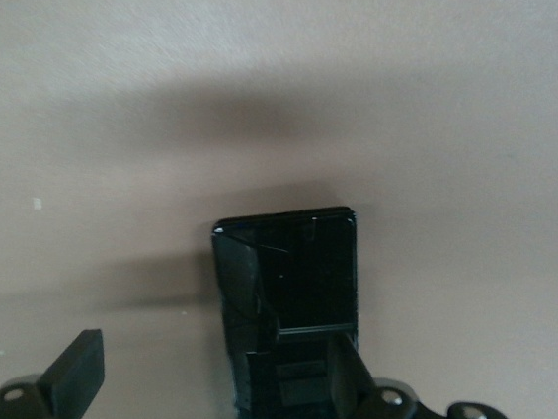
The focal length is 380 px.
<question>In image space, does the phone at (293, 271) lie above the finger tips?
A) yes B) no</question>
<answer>A</answer>
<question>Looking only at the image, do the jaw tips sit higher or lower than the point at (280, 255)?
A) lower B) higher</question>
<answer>A</answer>
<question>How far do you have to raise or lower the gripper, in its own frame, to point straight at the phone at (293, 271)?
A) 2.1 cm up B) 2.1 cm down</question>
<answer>A</answer>
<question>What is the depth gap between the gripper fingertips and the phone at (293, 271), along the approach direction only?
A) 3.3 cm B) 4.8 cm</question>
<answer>A</answer>
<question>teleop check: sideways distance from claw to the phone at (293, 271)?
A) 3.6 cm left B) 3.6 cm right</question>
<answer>B</answer>
